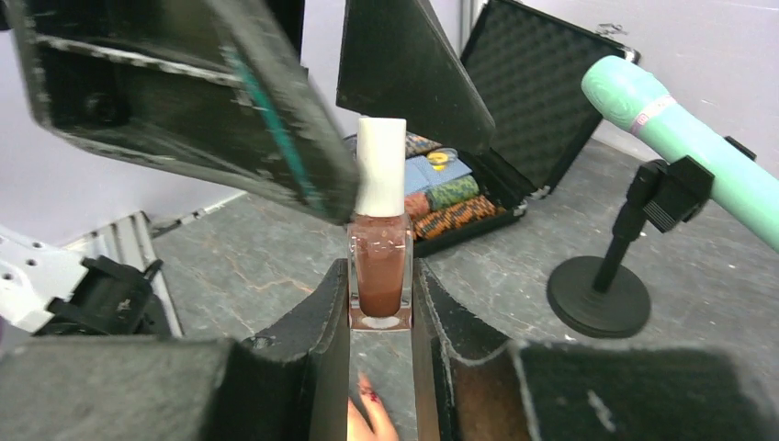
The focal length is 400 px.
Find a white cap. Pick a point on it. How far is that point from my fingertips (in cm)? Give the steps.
Where the fingertips would meet: at (383, 266), depth ~ 15.0 cm
White cap: at (382, 130), depth ~ 11.2 cm
Ahead = object depth - fingertip depth = 11.2 - 15.0 = -3.8 cm
Right of the fingertips ~ 0.0 cm
Down from the fingertips ~ -4.2 cm
Total distance = sqrt(ahead**2 + right**2 + down**2) = sqrt((-3.8)**2 + 0.0**2 + (-4.2)**2) = 5.7 cm
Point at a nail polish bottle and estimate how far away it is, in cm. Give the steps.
Location: (379, 227)
Edges: (380, 118), (380, 330)
Span in the image = 330 - 118 = 212 px
True span ~ 6.3 cm
Depth = focal length * true span / span in the image = 400 * 6.3 / 212 = 11.9 cm
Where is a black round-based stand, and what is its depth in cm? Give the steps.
Location: (607, 314)
Edges: (547, 297), (649, 297)
Span in the image = 649 - 547 = 102 px
True span ~ 10.9 cm
Depth = focal length * true span / span in the image = 400 * 10.9 / 102 = 42.7 cm
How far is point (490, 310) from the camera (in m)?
0.468
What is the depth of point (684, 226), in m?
0.527
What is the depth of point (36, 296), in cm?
32.6
